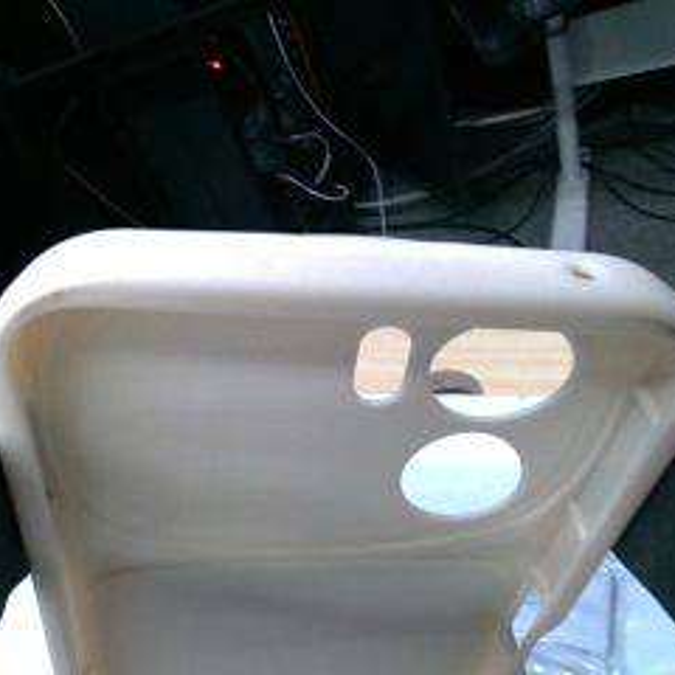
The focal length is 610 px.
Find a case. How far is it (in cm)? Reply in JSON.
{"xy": [265, 532], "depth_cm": 8.6}
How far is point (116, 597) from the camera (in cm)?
9.3
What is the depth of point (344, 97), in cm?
157.4
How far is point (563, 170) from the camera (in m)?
1.421
